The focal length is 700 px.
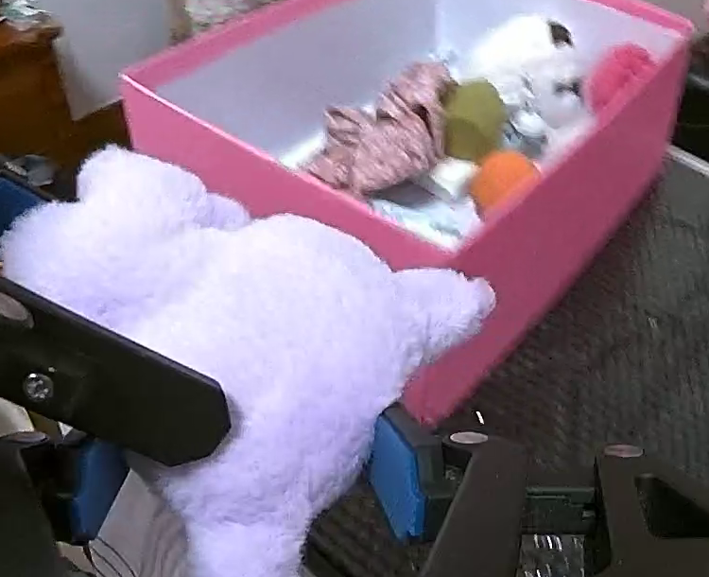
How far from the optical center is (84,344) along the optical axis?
0.10 m

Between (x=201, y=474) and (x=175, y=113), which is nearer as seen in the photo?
(x=201, y=474)

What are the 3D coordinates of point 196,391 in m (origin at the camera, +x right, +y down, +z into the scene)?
(-0.026, 0.017, 0.116)

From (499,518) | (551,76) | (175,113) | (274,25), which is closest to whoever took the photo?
(499,518)

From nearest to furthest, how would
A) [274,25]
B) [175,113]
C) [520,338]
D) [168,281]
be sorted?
1. [168,281]
2. [175,113]
3. [520,338]
4. [274,25]

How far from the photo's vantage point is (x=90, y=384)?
104mm

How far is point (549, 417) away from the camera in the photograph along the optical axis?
31.8cm

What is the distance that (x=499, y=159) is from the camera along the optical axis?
400 millimetres

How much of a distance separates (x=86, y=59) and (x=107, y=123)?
18.3cm

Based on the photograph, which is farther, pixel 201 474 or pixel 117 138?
pixel 117 138

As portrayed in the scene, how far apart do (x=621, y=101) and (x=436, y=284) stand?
202 mm

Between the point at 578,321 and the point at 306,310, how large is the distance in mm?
261

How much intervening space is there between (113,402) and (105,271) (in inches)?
1.62

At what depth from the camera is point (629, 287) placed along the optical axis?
1.244 ft

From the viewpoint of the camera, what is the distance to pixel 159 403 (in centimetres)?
11.3

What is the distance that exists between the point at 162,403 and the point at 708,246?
391 millimetres

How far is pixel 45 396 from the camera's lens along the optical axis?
0.10 m

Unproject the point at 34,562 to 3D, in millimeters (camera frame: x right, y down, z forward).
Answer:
(-32, 29, 63)

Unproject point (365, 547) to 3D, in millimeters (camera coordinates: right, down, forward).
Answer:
(7, 104, 271)

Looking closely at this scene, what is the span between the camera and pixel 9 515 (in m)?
0.07

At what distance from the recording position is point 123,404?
0.11m

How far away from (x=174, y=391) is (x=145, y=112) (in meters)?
0.24

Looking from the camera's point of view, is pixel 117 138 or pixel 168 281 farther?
pixel 117 138
